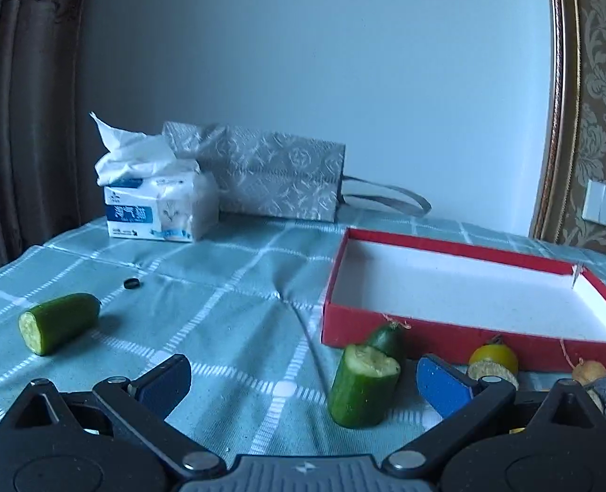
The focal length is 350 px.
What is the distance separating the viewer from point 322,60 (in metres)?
0.721

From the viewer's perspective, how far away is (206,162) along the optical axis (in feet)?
1.647

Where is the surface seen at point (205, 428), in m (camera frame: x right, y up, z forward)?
(-0.052, -0.096, 0.163)

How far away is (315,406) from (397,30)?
77.3 centimetres

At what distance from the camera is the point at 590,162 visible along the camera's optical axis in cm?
56.4

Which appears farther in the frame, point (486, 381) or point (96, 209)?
point (96, 209)

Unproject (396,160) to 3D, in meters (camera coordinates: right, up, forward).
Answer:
(0.207, 0.194, 0.754)

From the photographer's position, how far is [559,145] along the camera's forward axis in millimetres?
565

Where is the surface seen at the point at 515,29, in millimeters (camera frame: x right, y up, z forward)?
(478, 507, 582)

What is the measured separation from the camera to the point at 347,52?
2.307 ft

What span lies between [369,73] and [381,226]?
396 millimetres

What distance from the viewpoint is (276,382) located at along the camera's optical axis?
203mm

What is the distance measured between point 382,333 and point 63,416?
0.578 ft

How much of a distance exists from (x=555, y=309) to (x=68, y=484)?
1.367 ft

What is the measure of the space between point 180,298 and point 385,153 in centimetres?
60.3

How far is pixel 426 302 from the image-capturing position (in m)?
0.310

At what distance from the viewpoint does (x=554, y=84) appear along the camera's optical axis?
1.745ft

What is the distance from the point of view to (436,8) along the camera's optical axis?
618mm

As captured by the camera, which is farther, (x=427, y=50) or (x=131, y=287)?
(x=427, y=50)

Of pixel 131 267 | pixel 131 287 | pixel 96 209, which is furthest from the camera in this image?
pixel 96 209

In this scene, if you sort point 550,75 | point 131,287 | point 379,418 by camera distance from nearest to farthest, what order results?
point 379,418 < point 131,287 < point 550,75

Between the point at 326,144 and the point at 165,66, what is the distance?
23.64 inches

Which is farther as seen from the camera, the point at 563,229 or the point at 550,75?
the point at 563,229
